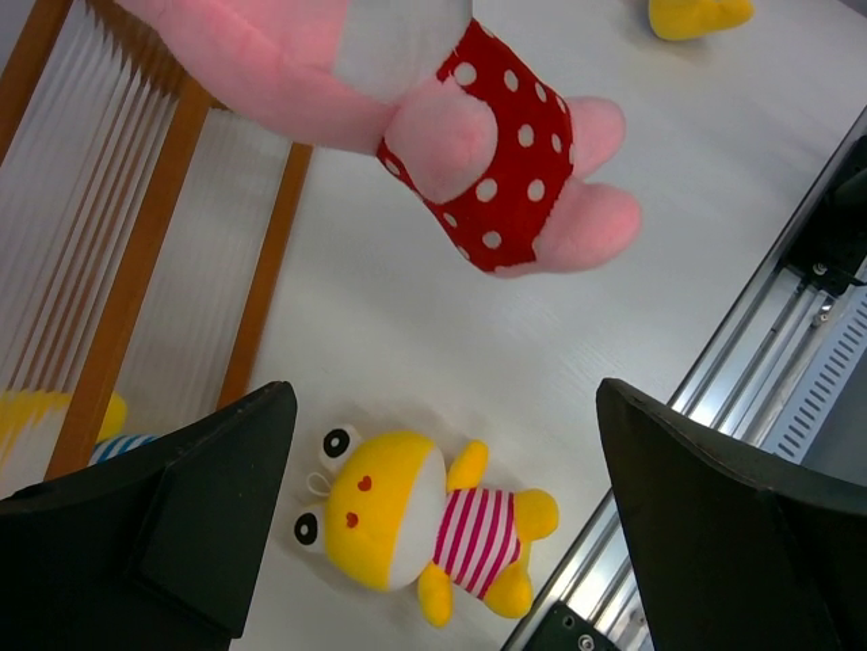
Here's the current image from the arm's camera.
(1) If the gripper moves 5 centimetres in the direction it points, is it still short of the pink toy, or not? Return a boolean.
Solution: true
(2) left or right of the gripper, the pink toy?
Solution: left
